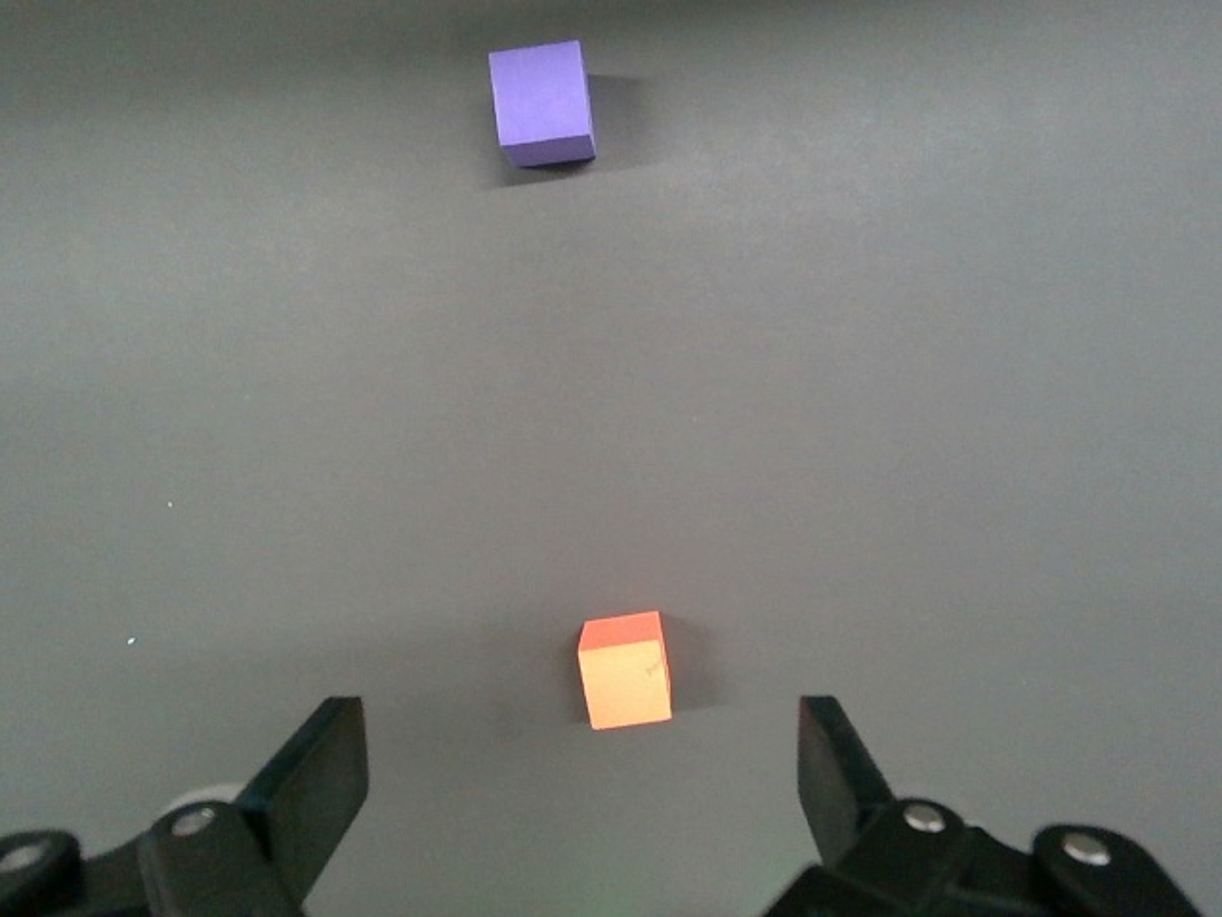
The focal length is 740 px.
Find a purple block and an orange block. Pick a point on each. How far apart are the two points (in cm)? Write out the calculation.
Purple block: pixel (543, 104), depth: about 48.8 cm
Orange block: pixel (627, 671), depth: about 54.6 cm
Difference across the image: about 39.6 cm
Depth difference = 54.6 - 48.8 = 5.8 cm
Total distance = sqrt(difference across the image^2 + depth difference^2) = sqrt(39.6^2 + 5.8^2) = 40.0 cm
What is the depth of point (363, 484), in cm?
59.1
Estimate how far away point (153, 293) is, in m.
0.576
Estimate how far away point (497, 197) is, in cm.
55.4
